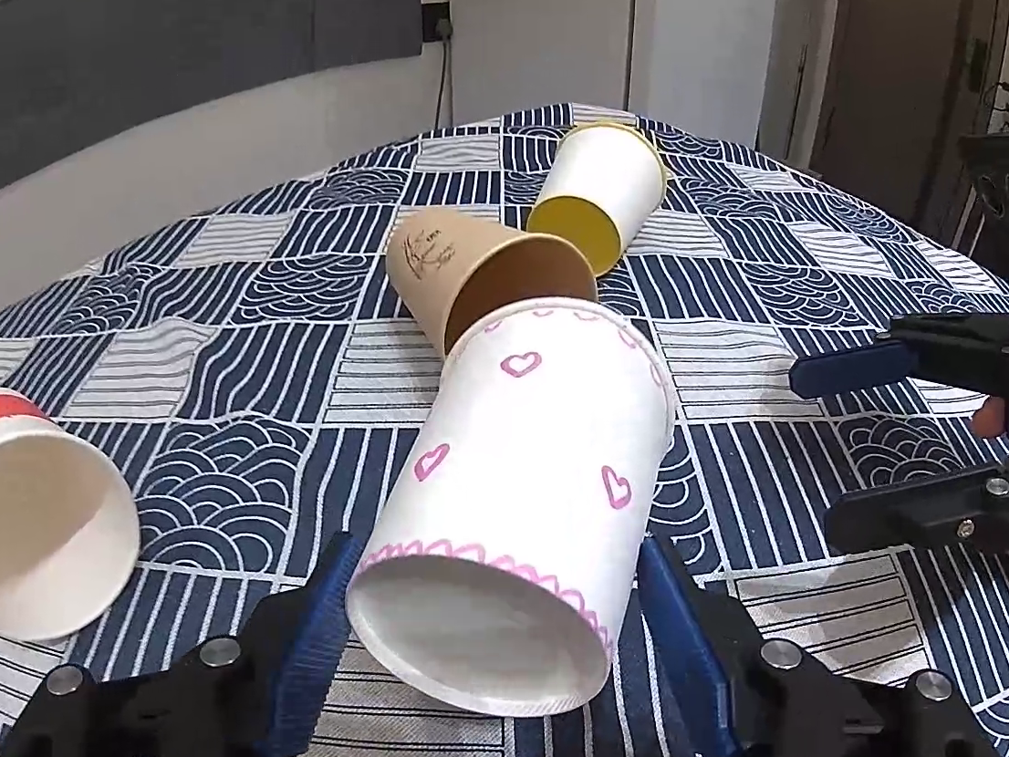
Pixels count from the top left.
What's nearer the camera in this picture, the blue patterned cloth or the brown cup at <455, 267>?

the brown cup

Can you tell whether the heart-print cup at <491, 584> is broader than 10 cm? (yes/no)

no

What distance separates the heart-print cup at <491, 584> from the camera (cm)?

9.7 cm

